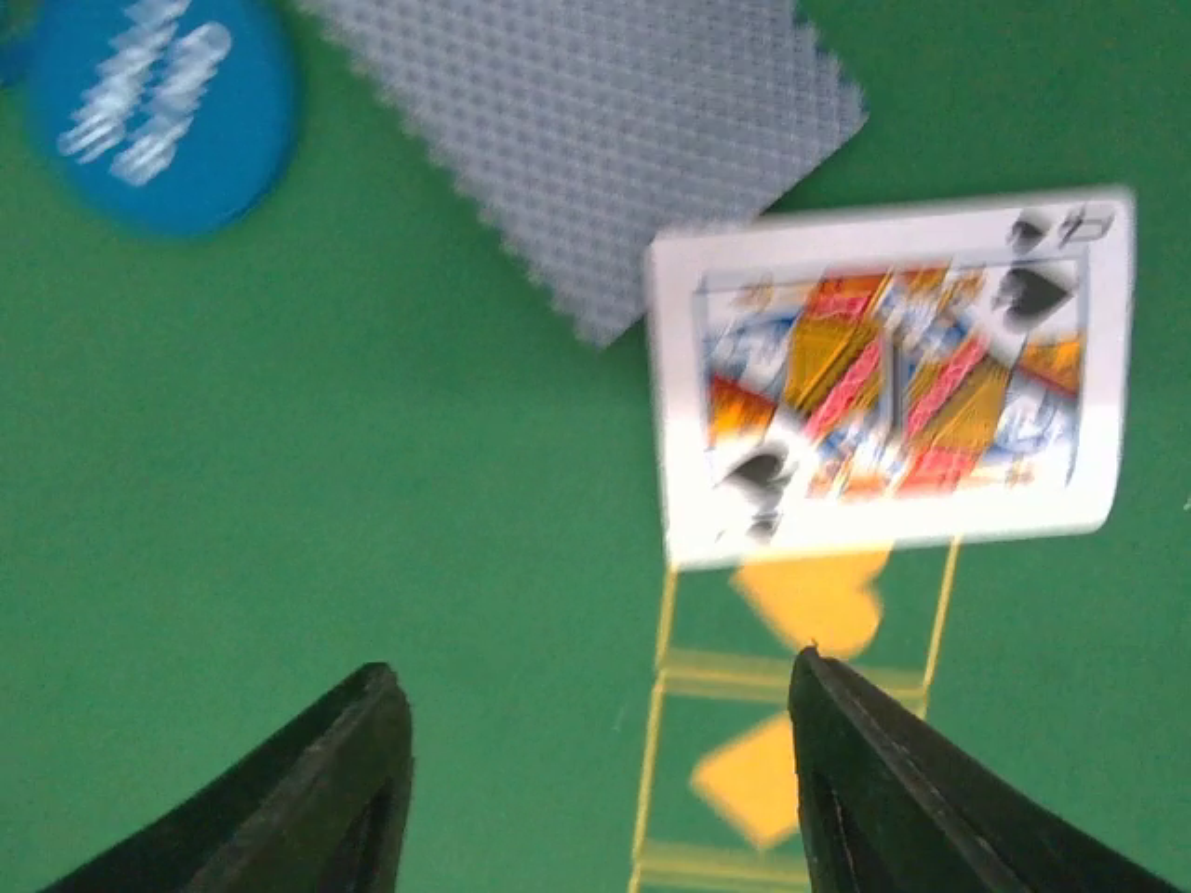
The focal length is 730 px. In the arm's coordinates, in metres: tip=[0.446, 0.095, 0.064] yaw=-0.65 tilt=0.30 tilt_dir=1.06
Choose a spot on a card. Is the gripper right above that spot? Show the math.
Card: at (886, 373)
Spot straight below the gripper: (612, 575)
Gap right in the picture ~ 0.050 m
Gap up in the picture ~ 0.040 m
Picture right, in the arm's axes = (cos(yaw), sin(yaw)) = (cos(-0.65), sin(-0.65)) = (0.796, -0.605)
Picture up, in the arm's axes = (-sin(yaw), cos(yaw)) = (0.605, 0.796)
Move = gap right * picture right + gap up * picture up = 0.050 * (0.796, -0.605) + 0.040 * (0.605, 0.796) = (0.064, 0.002) m
New position = tip + move = (0.446, 0.095) + (0.064, 0.002) = (0.510, 0.097) m
Distance to move = sqrt(0.064**2 + 0.002**2) = 0.064 m
Lined up (within 0.02 m)? 0.064 >= 0.02, so no
